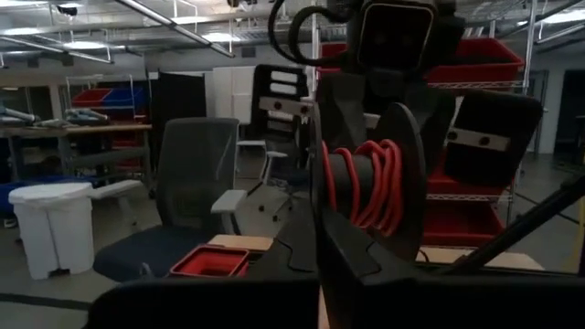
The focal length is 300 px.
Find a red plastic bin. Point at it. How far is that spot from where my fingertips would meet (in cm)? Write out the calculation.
Where the fingertips would meet: at (321, 218), depth ≈ 11.0 cm
Red plastic bin: at (212, 260), depth ≈ 59.4 cm
Forward = object depth - fingertip depth = 59.4 - 11.0 = 48.4 cm
Right of the fingertips ≈ -17.5 cm
Down from the fingertips ≈ 17.0 cm
Distance = √(forward² + right² + down²) = √(48.4² + (-17.5)² + 17.0²) = 54.2 cm
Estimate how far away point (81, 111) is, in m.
3.505
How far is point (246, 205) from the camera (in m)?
3.589
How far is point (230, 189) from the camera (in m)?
1.435
